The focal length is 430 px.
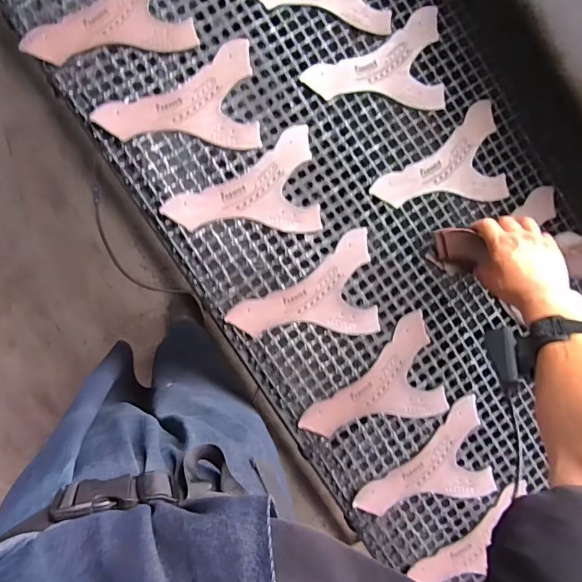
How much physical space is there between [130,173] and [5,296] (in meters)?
0.859

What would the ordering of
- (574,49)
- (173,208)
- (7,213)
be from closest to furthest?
(173,208) < (574,49) < (7,213)

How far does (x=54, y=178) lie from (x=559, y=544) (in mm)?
1313

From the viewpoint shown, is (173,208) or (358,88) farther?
(358,88)

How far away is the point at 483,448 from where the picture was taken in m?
0.642

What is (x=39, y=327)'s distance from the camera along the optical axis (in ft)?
3.829

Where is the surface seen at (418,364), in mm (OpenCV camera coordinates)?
(178, 105, 616)

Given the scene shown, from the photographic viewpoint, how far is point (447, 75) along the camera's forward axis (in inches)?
24.81

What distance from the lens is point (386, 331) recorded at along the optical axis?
609mm

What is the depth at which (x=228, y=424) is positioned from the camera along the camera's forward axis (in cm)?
49.5

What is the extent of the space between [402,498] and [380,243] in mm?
364

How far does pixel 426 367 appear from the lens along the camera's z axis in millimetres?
618

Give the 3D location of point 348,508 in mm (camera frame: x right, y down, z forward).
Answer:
(79, 301, 599)

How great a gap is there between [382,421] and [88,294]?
94.2 cm

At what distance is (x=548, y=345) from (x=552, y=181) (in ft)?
1.115

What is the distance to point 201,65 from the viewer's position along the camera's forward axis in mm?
556

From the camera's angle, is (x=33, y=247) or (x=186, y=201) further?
(x=33, y=247)

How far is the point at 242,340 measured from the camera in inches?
22.30

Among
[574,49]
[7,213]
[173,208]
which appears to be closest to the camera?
[173,208]

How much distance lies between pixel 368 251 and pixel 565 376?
28.5 cm

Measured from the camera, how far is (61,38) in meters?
0.507

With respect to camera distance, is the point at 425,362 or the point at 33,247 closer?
the point at 425,362

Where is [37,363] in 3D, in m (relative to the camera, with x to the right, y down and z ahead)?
(-0.713, 0.203, 1.162)
